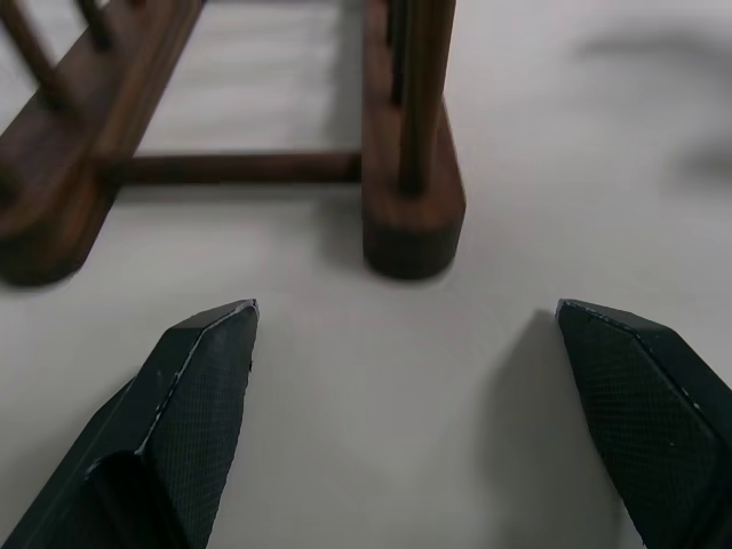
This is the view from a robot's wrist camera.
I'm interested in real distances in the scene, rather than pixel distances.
Question: From pixel (79, 150), how far is pixel (96, 166)?
Answer: Around 0.5 cm

Question: Report the depth value at pixel (588, 280).
Answer: Around 10.8 cm

Question: I'm trying to tell which is farther from the camera, pixel (96, 166) or pixel (352, 37).
Answer: Pixel (352, 37)

Question: From where this photo was taken, how far away is pixel (152, 54)?
Answer: Around 15.5 cm

Question: Checking: how far is pixel (152, 54) from pixel (468, 278)?
Answer: Around 13.4 cm

Question: I need to know which of pixel (154, 31) and pixel (468, 278) is farther from the camera.
Answer: Pixel (154, 31)

Question: So how far away from us is pixel (79, 150) in this picture?
Answer: Around 11.6 cm

